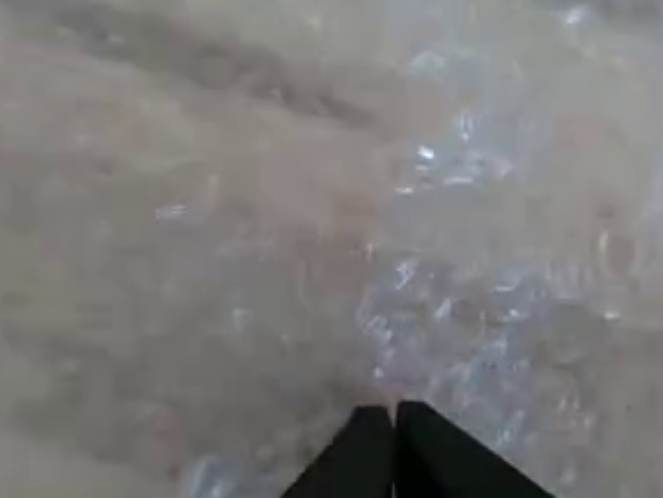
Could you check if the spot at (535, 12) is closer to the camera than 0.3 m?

Yes

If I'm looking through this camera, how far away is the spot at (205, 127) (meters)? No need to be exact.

About 0.13 m

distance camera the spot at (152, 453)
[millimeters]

About 111 mm

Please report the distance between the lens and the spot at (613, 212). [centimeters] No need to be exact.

About 13 cm

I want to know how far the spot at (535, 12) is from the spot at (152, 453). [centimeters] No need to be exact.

About 10 cm

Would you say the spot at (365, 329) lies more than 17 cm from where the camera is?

No

